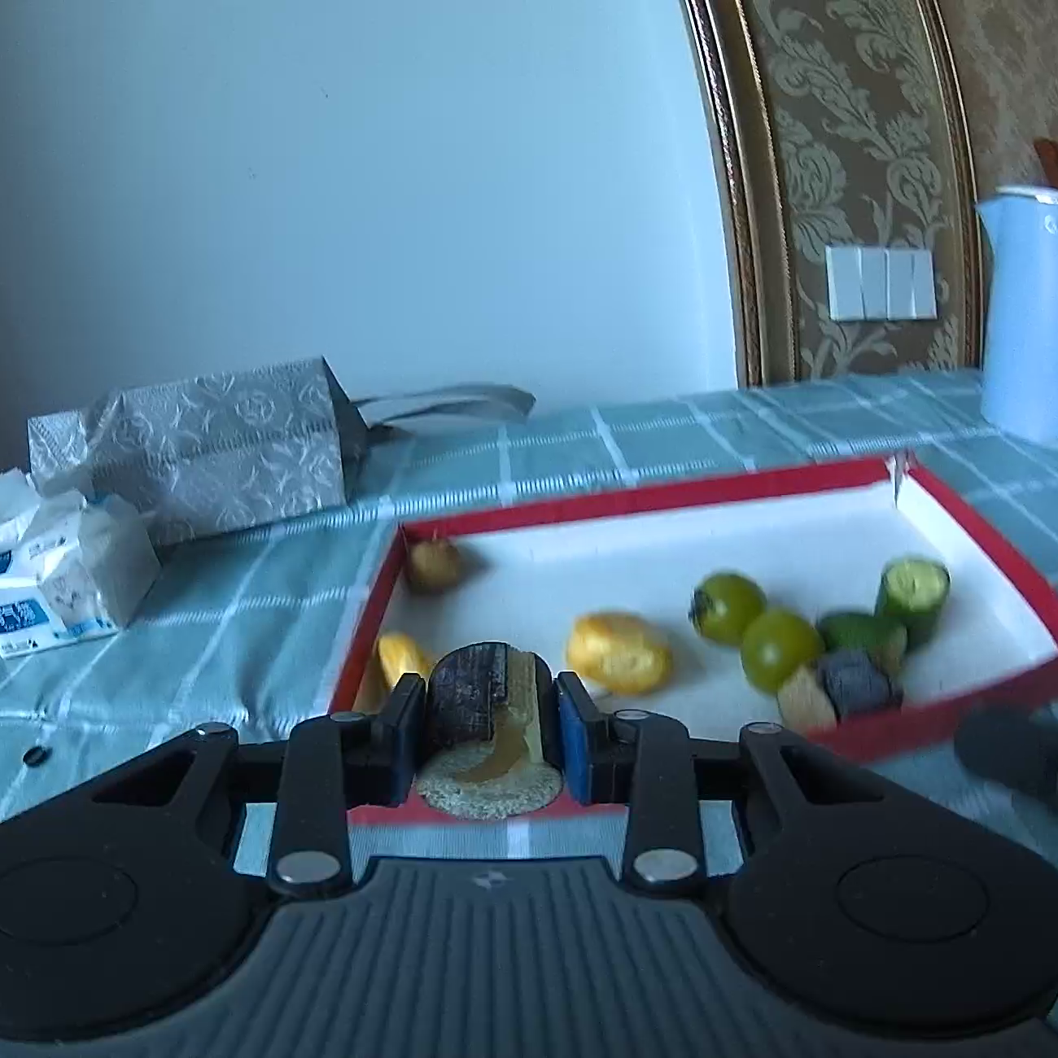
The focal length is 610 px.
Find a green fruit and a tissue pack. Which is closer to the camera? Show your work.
Green fruit: at (727, 604), depth ≈ 24.3 cm
Tissue pack: at (63, 567), depth ≈ 32.7 cm
Comparison: 24.3 < 32.7
Closer to the camera: green fruit
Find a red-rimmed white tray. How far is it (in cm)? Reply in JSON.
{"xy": [818, 531], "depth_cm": 31.9}
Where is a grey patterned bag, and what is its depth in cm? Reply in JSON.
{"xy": [239, 449], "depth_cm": 45.6}
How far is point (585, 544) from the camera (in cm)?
34.7
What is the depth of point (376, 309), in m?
0.685
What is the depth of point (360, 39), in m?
0.525
